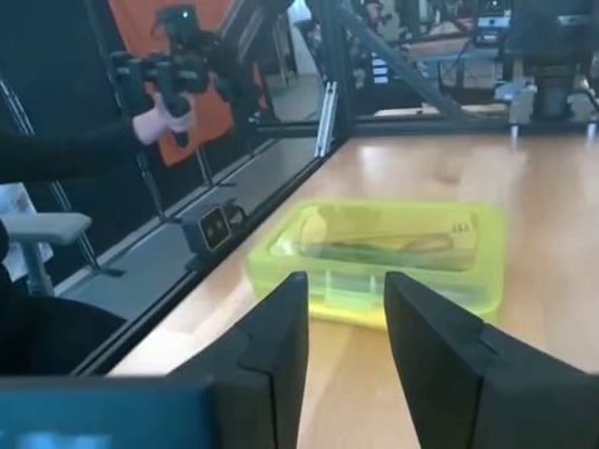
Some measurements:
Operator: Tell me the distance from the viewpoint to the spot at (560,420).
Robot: 0.041 m
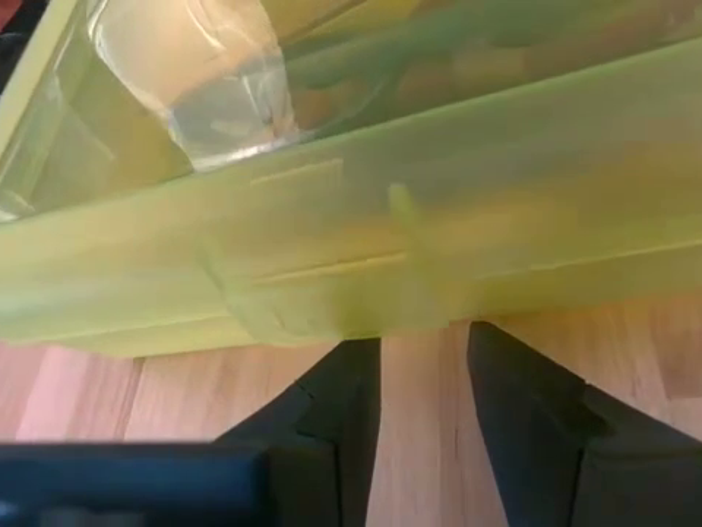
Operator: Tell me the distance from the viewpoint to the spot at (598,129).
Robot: 0.067 m
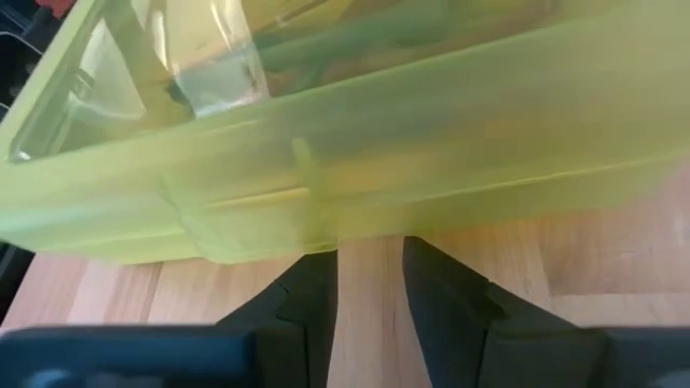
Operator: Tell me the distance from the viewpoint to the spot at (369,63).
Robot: 0.158 m
